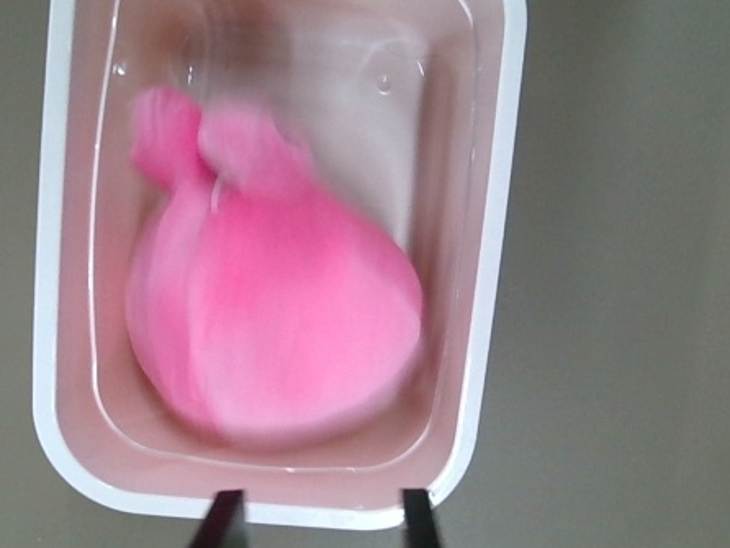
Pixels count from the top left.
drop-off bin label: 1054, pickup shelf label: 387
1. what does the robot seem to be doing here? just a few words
picking up or placing a soft item at a container
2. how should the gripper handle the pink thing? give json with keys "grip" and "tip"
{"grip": "gentle", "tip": "it looks soft, so pinch the gathered part at the top and lift slowly"}
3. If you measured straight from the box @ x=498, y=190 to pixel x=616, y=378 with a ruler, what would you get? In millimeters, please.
~230 millimeters
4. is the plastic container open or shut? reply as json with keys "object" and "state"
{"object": "plastic container", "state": "open"}
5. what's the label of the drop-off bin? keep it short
1054
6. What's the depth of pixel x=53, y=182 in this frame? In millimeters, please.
~319 millimeters
